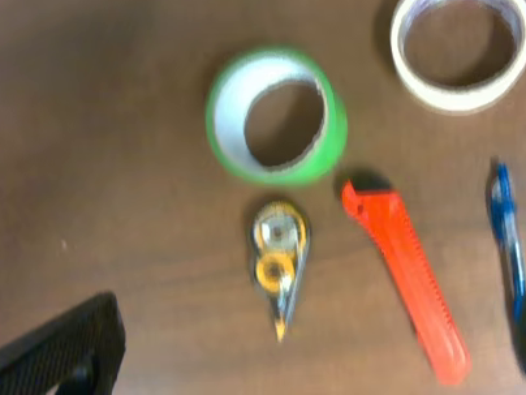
end effector centering move for the green roll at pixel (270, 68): 39mm left; 5mm up
fingertip approach distance the green roll: 229mm
the red box cutter left/right of gripper: right
distance from camera to the red box cutter: 292mm
